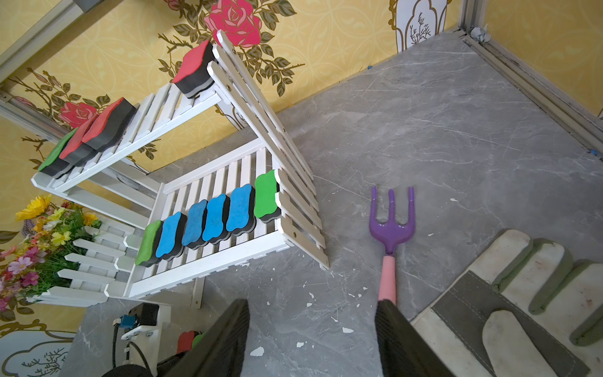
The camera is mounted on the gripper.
**What's the depth to the work glove at <506, 314>, in millimeters? Number only.**
247

**With 100 millimeters more along my pointing direction, would I still be short of the purple hand fork at <392, 222>? Yes or no?**
yes

**What left-right and up-down translation of the end effector aligns it with the work glove at <506, 314>, leaving depth alone, in millimeters?**
right: 230; down: 145

**What's the left-right separation from the fingertips to the purple hand fork at <392, 222>, in millimeters?**
right: 138

